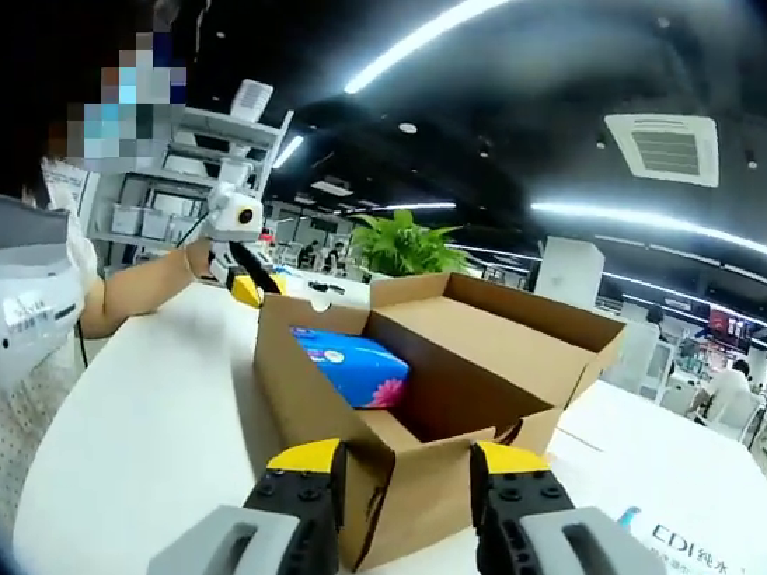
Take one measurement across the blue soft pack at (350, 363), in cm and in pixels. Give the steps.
Actual span ≈ 14.3 cm
Edges: (297, 326), (399, 398)
Span in pixels = √((399 - 297)² + (398 - 326)²) = 125 px
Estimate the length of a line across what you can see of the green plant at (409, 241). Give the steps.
Actual span ≈ 27.1 cm
Edges: (360, 247), (448, 238)
Span in pixels = √((448 - 360)² + (247 - 238)²) = 88 px
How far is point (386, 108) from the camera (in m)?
2.798
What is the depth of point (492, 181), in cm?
386.2
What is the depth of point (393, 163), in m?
4.252
